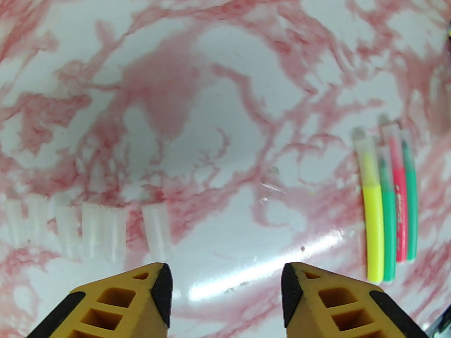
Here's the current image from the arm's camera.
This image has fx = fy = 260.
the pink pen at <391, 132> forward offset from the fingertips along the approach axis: 9.5 cm
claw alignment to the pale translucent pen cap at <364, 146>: right: 11.4 cm and up: 0.3 cm
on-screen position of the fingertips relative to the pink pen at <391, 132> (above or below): below
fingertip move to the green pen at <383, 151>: right: 13.1 cm, up: 0.0 cm and forward: 8.6 cm
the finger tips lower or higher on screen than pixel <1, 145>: lower
